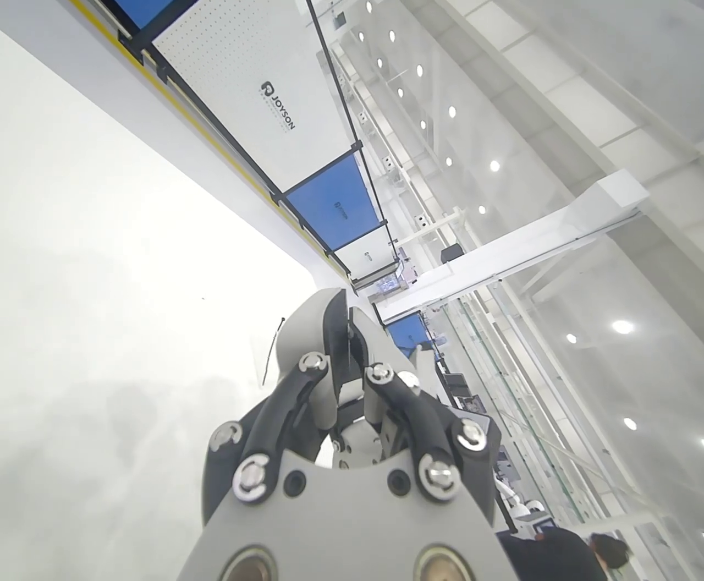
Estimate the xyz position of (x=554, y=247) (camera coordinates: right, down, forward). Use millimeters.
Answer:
(1923, -552, 2287)

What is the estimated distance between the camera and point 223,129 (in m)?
1.78

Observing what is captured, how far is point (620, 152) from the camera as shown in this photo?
1920mm

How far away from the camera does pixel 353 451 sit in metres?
0.18

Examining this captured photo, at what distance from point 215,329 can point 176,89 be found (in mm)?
2197

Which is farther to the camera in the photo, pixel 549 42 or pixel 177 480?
pixel 549 42

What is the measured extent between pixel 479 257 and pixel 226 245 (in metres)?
2.77

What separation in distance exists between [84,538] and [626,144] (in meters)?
3.35

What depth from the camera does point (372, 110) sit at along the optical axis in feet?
16.92

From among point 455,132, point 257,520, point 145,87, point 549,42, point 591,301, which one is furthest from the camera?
point 455,132

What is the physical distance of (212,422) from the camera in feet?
0.80

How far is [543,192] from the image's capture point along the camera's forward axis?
278.4 cm

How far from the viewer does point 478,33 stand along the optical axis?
2617mm

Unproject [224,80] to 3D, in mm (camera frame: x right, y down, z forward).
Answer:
(-801, -1460, 1571)

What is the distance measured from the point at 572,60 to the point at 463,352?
4.07 m

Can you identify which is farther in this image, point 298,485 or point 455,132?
point 455,132

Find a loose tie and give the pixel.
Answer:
(272, 352)

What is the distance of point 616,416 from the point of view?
3051 mm
